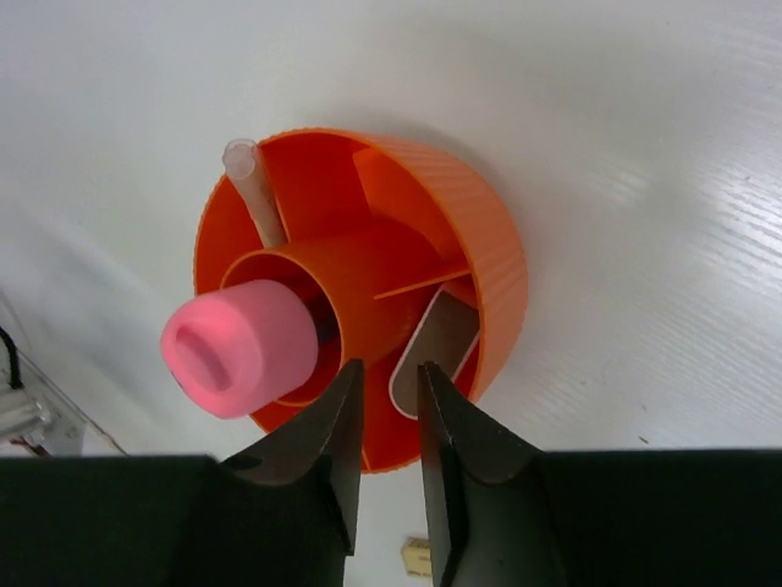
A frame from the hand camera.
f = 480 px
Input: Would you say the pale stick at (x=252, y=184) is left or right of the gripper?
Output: Relative to my fingers, the pale stick at (x=252, y=184) is on my left.
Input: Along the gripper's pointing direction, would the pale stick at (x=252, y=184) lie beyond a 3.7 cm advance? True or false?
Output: true
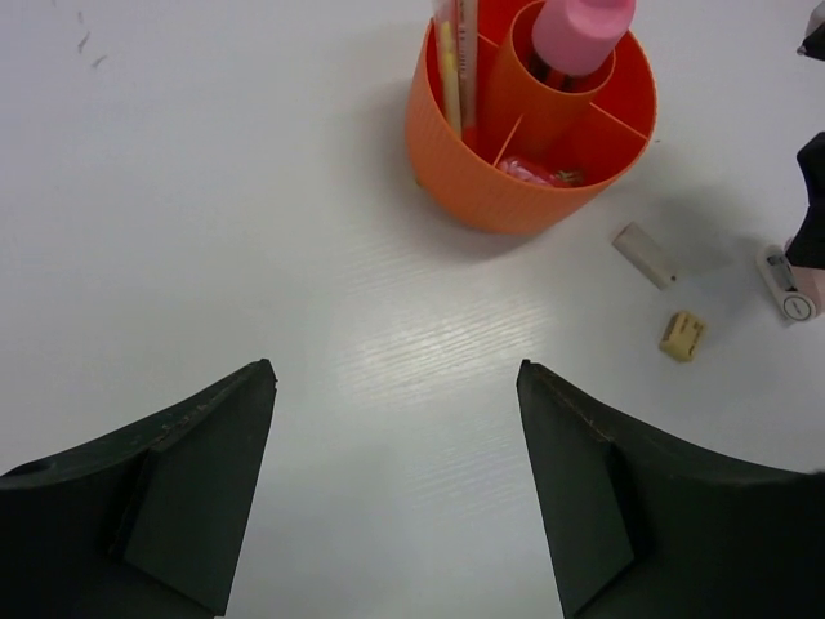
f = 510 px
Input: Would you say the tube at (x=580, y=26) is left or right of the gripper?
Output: Relative to my fingers, the tube at (x=580, y=26) is on my right.
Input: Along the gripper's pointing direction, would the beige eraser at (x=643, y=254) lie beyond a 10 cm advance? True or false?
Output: true
